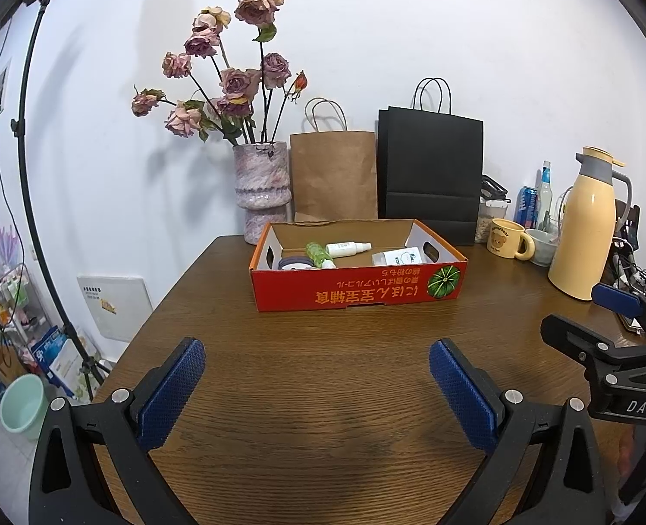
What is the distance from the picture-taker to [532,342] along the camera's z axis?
279mm

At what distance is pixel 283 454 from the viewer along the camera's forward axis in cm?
18.3

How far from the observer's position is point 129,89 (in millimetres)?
495

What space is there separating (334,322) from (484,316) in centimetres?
22.9

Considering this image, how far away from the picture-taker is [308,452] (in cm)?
18.5

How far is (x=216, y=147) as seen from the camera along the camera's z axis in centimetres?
60.4

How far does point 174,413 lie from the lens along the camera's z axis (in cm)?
7.1

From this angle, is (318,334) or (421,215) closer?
(318,334)

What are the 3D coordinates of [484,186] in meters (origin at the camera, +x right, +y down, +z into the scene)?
(0.406, -0.190, 0.562)

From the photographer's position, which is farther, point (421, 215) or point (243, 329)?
point (421, 215)

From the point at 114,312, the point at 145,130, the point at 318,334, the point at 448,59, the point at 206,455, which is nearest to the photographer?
the point at 206,455

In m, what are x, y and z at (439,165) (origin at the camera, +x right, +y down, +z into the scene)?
(0.263, -0.218, 0.532)

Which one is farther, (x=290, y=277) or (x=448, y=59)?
(x=448, y=59)

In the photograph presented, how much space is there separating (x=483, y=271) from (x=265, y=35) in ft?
1.941

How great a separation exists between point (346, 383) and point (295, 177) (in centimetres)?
48.6

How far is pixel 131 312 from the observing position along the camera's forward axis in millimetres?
810

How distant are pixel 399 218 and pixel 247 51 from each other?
0.567 m

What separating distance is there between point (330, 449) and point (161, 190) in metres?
0.749

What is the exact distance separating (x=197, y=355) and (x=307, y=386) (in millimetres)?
185

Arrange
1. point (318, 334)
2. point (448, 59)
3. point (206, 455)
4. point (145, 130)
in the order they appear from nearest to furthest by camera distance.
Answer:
point (206, 455)
point (318, 334)
point (448, 59)
point (145, 130)

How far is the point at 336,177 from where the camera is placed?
1.925 ft

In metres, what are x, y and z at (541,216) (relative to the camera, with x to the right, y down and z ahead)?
(0.712, -0.148, 0.637)

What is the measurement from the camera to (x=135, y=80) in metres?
0.486
